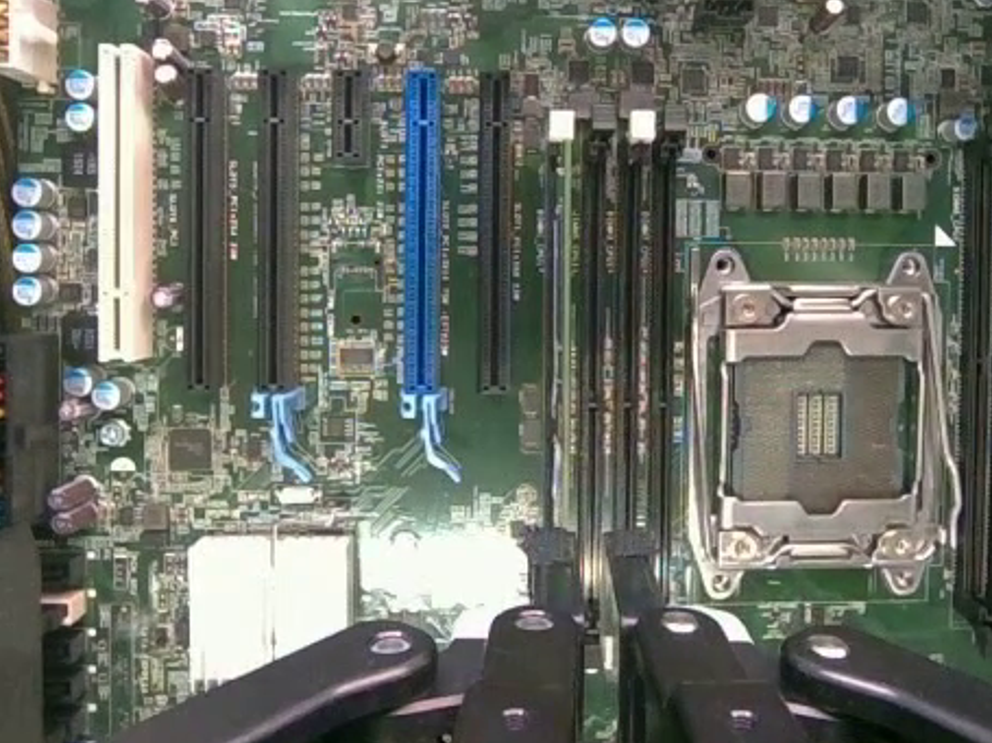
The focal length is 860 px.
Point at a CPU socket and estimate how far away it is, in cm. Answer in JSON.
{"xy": [823, 465], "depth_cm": 25.2}
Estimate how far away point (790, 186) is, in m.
0.251
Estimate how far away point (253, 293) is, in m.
0.245
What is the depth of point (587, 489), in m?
0.250
